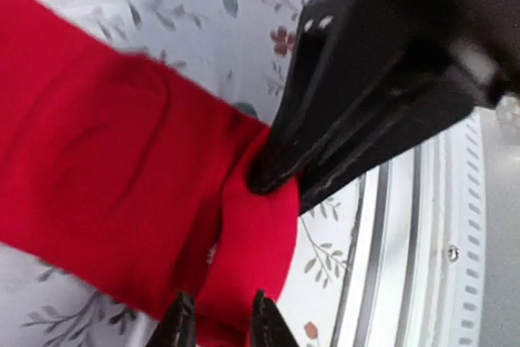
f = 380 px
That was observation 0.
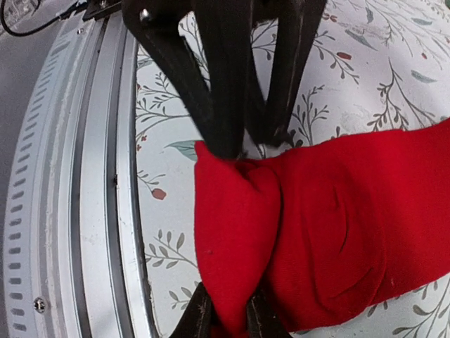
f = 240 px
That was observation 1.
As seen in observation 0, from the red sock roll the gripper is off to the right.
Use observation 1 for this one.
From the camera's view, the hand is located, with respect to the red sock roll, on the left.
